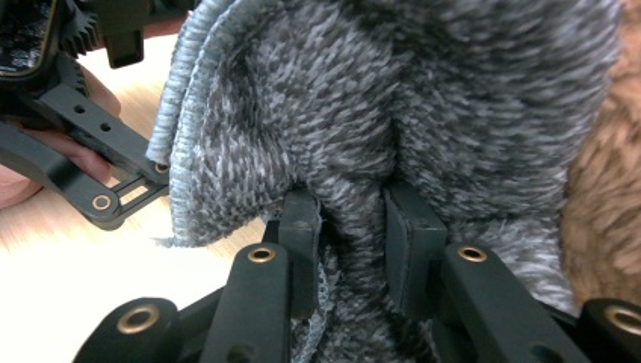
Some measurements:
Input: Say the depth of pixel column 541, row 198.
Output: 8.3 cm.
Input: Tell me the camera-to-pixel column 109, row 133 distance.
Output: 11.3 cm.
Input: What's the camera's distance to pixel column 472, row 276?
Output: 6.5 cm.
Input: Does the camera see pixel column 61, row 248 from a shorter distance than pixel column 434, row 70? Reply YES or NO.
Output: NO.
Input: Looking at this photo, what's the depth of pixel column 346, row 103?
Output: 10.2 cm.
